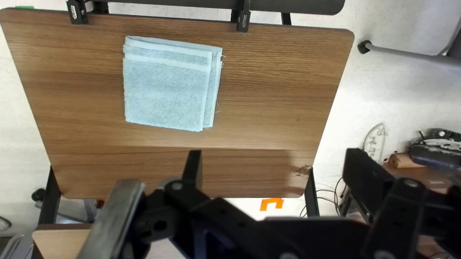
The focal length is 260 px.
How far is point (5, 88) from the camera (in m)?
1.151
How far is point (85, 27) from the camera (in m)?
0.451
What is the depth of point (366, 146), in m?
1.533
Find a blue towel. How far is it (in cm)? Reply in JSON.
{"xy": [167, 86], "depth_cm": 49.5}
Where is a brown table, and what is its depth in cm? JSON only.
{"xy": [263, 90], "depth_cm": 53.1}
